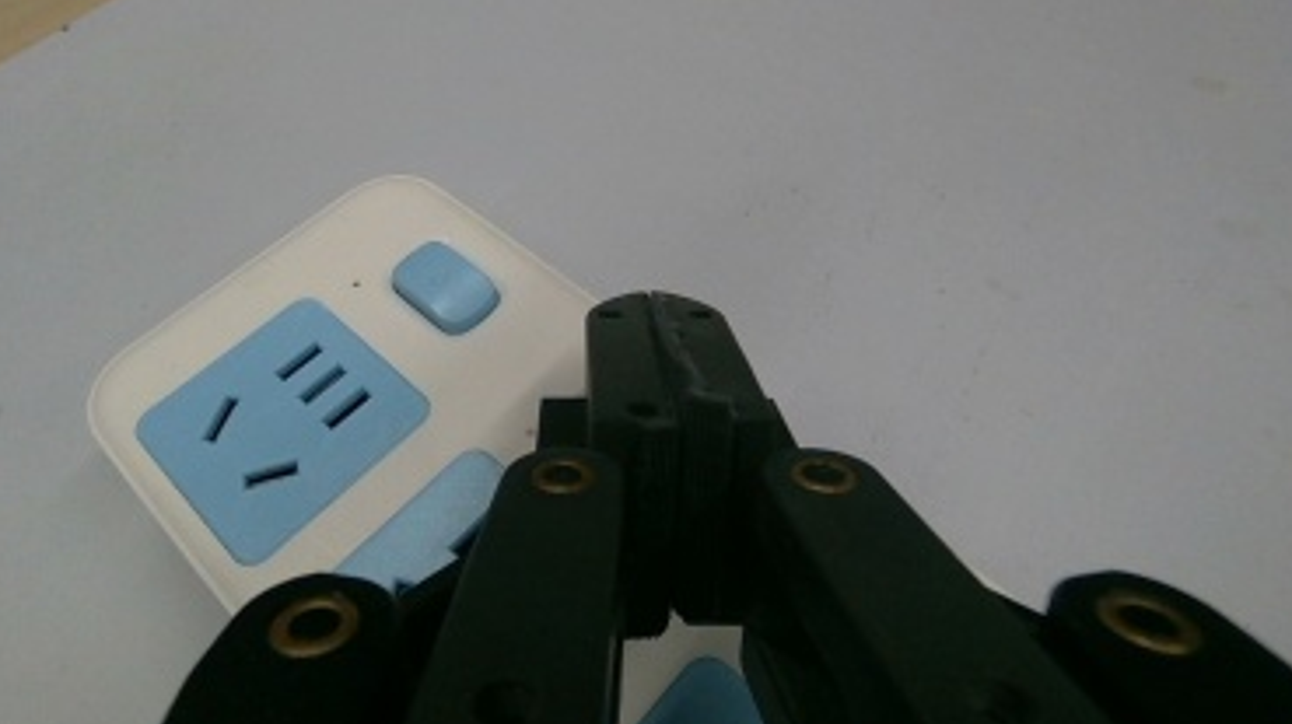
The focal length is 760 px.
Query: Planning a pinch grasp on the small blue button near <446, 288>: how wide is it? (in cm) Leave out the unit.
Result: 1.2
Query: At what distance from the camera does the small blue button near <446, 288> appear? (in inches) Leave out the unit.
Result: 4.9
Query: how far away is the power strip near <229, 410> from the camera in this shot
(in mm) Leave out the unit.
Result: 116
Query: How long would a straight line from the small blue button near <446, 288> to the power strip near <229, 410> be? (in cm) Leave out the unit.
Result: 3.8
